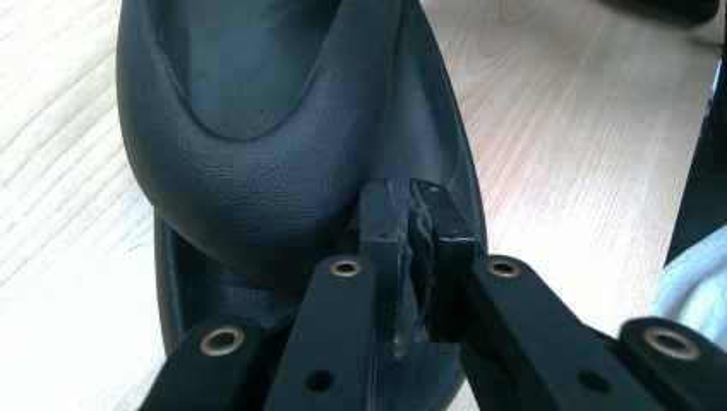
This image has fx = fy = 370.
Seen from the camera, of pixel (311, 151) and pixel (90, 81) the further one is pixel (90, 81).
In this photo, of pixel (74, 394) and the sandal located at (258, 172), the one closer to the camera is the sandal located at (258, 172).
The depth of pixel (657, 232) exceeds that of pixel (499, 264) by 4.2 inches.
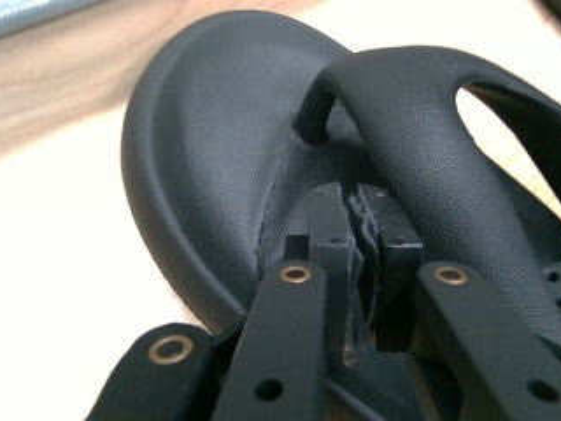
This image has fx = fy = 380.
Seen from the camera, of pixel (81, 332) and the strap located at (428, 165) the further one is pixel (81, 332).
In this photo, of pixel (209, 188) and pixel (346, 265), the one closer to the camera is pixel (346, 265).
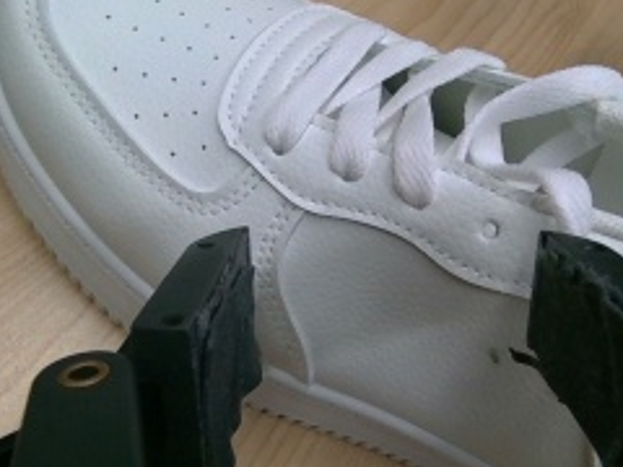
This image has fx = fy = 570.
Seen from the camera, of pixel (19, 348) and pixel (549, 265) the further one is pixel (19, 348).
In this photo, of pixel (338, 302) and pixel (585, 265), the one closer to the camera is pixel (585, 265).
